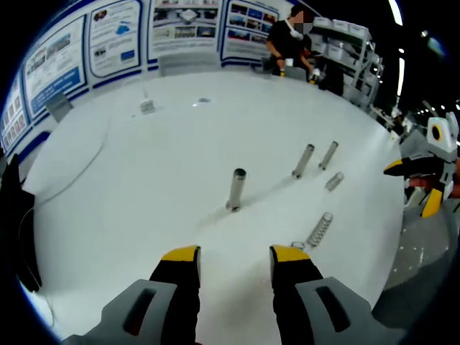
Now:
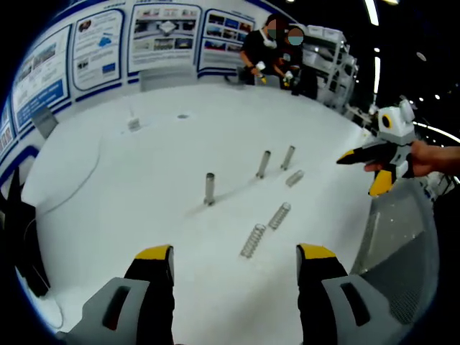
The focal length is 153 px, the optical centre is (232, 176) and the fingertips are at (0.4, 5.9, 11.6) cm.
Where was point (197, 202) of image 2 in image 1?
[217, 205]
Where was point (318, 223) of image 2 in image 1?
[358, 240]
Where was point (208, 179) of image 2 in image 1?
[237, 177]
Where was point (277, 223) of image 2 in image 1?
[318, 239]
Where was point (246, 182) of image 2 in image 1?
[279, 181]
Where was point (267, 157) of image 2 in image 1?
[310, 152]
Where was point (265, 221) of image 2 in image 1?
[302, 237]
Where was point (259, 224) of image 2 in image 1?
[297, 242]
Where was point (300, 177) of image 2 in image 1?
[339, 180]
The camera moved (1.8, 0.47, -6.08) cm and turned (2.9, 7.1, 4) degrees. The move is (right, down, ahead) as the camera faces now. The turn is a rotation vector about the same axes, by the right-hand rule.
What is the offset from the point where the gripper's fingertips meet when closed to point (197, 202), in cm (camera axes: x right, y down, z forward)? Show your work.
In image 1: (217, 205)
Lens distortion: small
Without the rotation = (217, 205) rotated by (-2.9, -7.1, -4) degrees = (200, 215)
Shift in y = 215 - 202 = 13 px
Pixels from centre = 215 - 176 = 39 px
Depth = (focal length * move down - pixels from centre * move ahead) / shift = (153 * 0.47 - 39 * (-6.08)) / 13 = (71.91 - (-237.12)) / 13 = 309.03 / 13 = 23.8 cm
Right of the camera ≈ -5.7 cm
Down from the camera ≈ 4.2 cm
Offset = (right, down, depth) - fingertips = (-5.7, 4.2, 23.8) - (0.4, 5.9, 11.6) = (-6.1, -1.7, 12.2) cm
Between the fingers? no
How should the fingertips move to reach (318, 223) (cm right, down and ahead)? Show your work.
In image 1: (358, 240)
Lens distortion: too large to triangulate
Depth by eye ≈ 23.0 cm
Right of the camera ≈ 15.1 cm
Down from the camera ≈ 8.4 cm
Offset = (right, down, depth) - fingertips = (15.1, 8.4, 23.0) - (0.4, 5.9, 11.6) = (14.7, 2.5, 11.4) cm
Between the fingers? no
